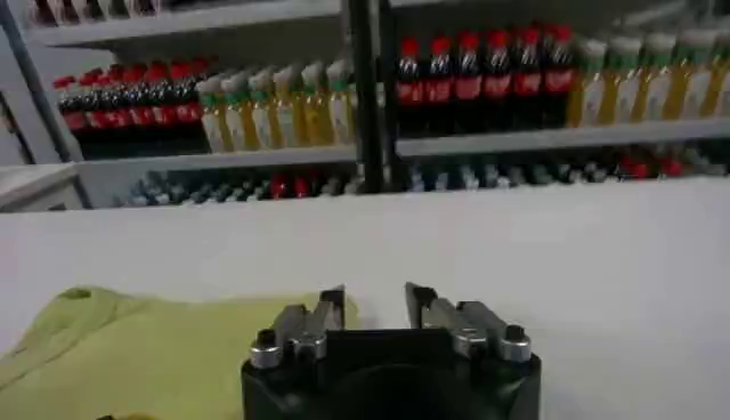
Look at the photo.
distance camera the surface at x=281, y=33
(in centimeters)
Answer:
119.7 centimeters
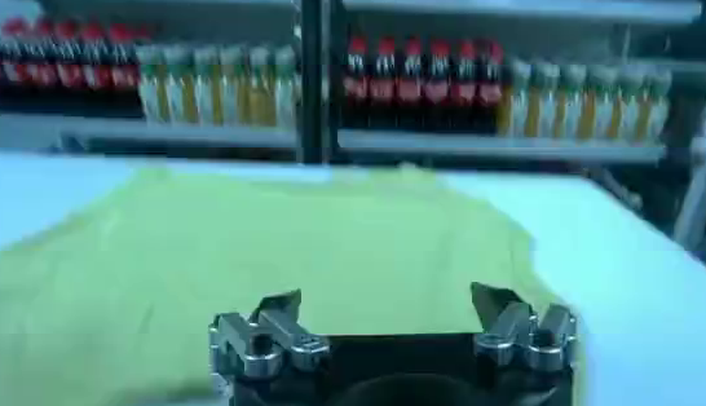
distance camera the surface at x=427, y=233
(in centimeters)
Answer:
38.2 centimeters
